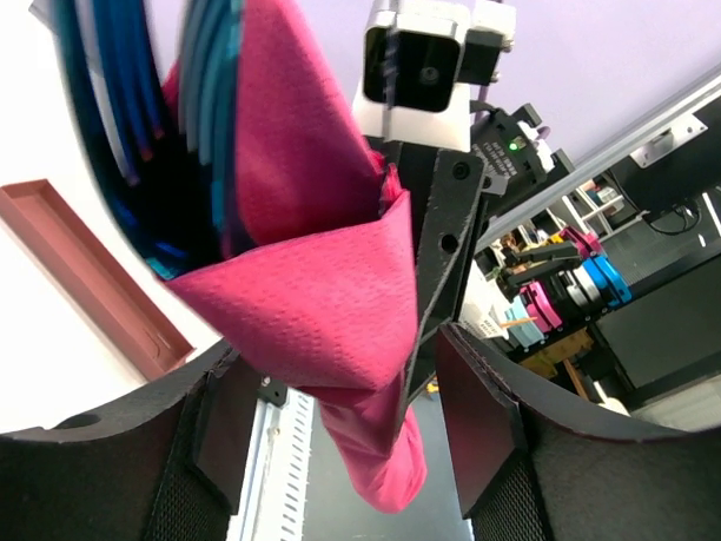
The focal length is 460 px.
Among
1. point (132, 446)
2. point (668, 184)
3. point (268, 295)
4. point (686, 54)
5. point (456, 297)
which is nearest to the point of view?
point (132, 446)

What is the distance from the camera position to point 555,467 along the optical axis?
2.37 inches

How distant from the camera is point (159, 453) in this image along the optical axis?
0.220 ft

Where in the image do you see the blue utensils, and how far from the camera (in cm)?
[123, 123], 6.2 cm

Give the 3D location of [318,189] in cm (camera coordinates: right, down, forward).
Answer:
(-0.8, -1.5, 8.9)

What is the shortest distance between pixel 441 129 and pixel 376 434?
0.159 metres

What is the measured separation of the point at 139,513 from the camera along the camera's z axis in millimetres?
62

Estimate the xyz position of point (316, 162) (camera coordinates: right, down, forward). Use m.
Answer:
(-0.008, -0.020, 0.086)

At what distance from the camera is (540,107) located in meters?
0.737

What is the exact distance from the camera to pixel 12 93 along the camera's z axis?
457 mm

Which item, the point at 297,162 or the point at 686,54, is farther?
the point at 686,54

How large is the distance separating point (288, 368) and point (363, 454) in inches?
2.47

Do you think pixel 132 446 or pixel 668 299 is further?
pixel 668 299

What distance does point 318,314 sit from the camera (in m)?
0.086

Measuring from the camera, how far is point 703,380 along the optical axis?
3.850 metres

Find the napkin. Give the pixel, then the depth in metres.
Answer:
[317,299], 0.086 metres

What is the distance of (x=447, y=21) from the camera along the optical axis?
7.74 inches

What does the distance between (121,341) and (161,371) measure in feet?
0.139

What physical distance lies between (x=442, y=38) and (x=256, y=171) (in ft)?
0.488
